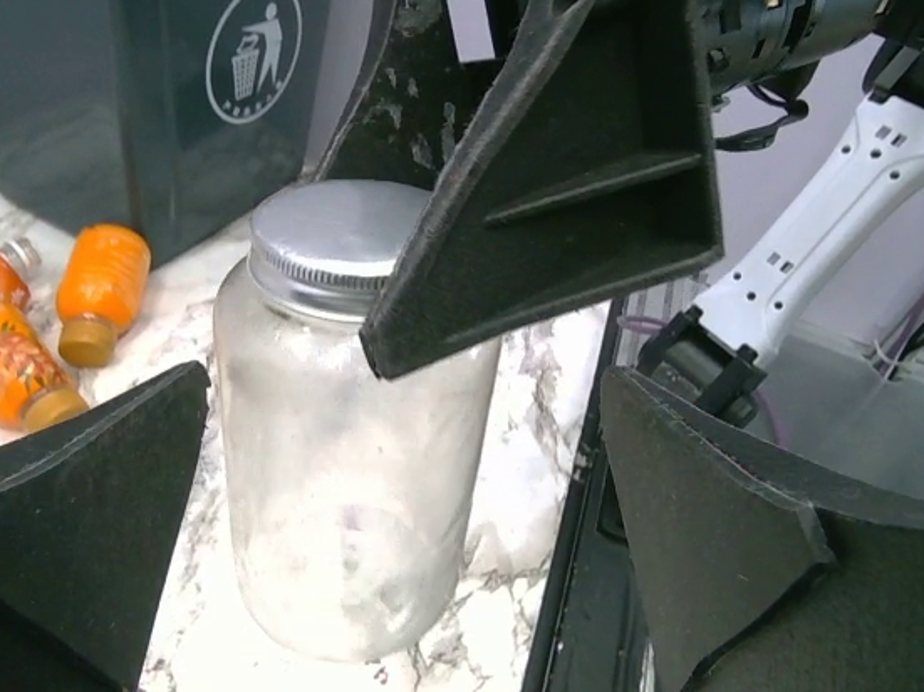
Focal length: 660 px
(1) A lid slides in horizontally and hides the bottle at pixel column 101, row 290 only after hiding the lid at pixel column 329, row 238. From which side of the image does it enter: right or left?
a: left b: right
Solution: b: right
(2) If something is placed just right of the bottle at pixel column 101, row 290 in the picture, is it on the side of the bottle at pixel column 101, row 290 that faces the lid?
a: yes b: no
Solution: a: yes
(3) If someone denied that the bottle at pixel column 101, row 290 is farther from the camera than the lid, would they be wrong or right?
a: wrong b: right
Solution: a: wrong
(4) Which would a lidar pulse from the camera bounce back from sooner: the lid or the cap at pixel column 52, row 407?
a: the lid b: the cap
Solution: a: the lid
